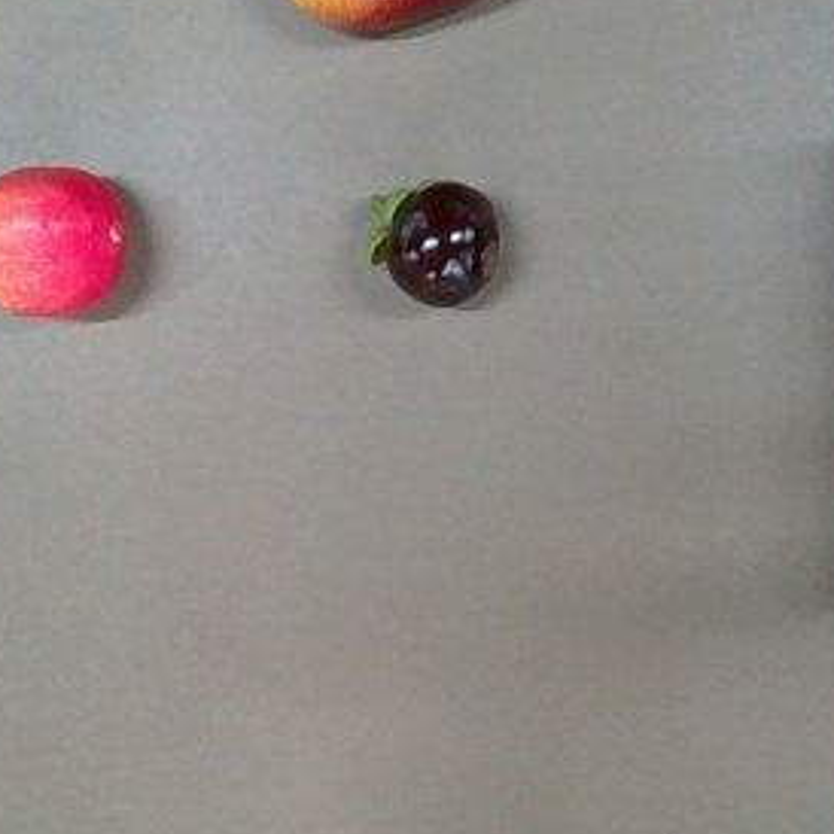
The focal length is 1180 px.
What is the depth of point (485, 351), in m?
0.629
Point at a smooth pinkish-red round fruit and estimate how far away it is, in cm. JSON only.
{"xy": [44, 238], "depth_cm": 56.1}
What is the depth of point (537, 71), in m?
0.608
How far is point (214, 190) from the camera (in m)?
0.621
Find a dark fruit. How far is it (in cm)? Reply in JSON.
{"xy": [436, 238], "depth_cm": 57.1}
